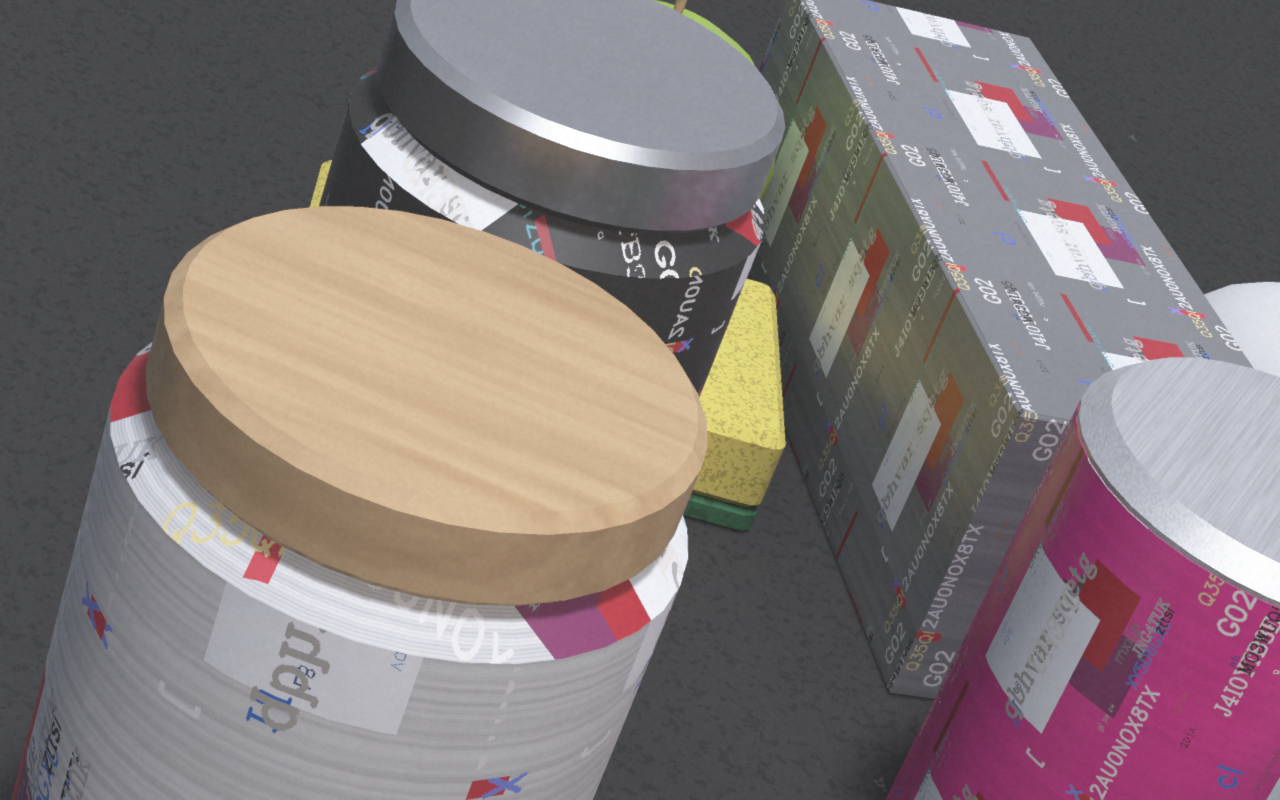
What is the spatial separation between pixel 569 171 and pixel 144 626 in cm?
10.3

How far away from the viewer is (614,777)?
18.55 inches

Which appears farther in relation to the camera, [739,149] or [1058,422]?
[1058,422]

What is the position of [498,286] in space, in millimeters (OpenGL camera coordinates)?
(-20, 16, -352)

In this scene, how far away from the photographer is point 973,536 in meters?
0.501

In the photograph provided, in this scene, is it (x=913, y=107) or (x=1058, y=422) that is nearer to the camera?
(x=1058, y=422)

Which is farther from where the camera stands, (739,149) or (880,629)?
(880,629)

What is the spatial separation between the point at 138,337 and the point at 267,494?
24.7cm

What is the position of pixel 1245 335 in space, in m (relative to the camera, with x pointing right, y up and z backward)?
(0.140, 0.015, -0.582)

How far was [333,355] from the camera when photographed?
1.060 feet

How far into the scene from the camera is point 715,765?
48.4 cm

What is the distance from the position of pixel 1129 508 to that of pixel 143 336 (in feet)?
0.784

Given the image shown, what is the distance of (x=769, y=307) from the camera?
59.4cm

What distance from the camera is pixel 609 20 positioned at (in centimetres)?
42.1

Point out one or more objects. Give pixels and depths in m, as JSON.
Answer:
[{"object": "jar", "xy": [369, 527], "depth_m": 0.304}]

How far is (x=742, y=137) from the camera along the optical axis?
399 mm

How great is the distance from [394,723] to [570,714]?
0.082ft

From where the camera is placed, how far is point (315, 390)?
12.39 inches
